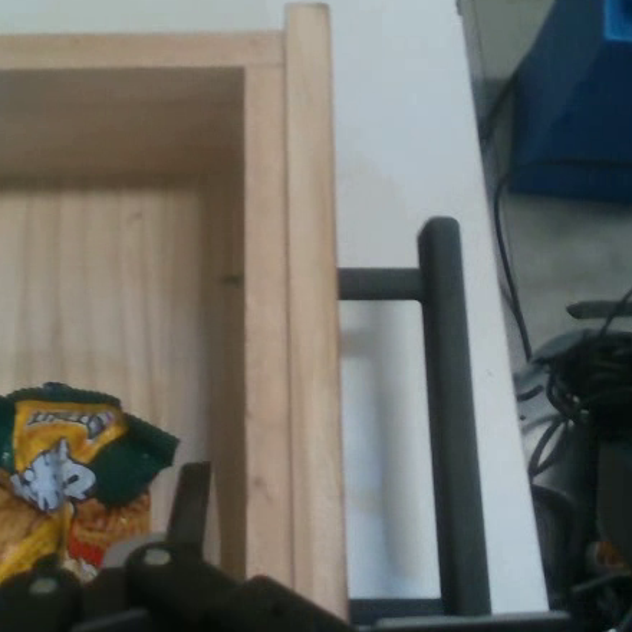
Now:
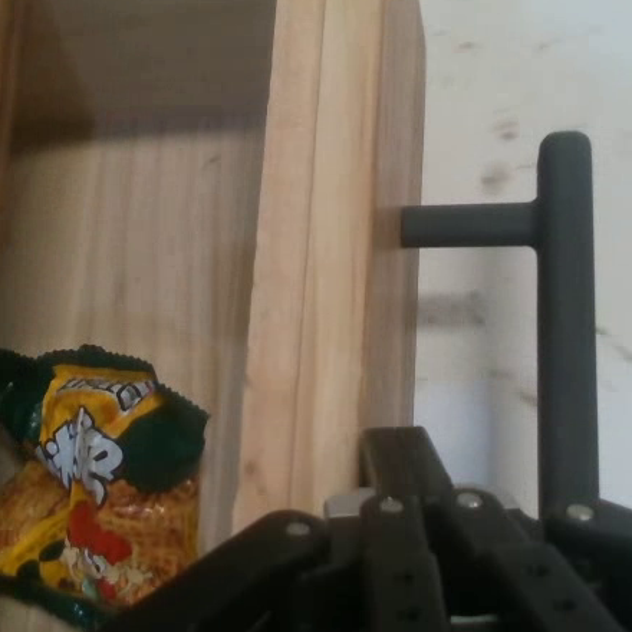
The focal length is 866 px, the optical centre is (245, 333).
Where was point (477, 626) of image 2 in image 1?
on the gripper
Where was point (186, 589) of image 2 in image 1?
on the gripper
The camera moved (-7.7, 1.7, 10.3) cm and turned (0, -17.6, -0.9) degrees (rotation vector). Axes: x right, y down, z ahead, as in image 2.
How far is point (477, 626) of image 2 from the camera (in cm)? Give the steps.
In image 1: it moves with the camera, so can't triangulate
Depth ≈ 11.3 cm
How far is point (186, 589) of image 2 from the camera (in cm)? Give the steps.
In image 1: it moves with the camera, so can't triangulate
Depth ≈ 11.9 cm
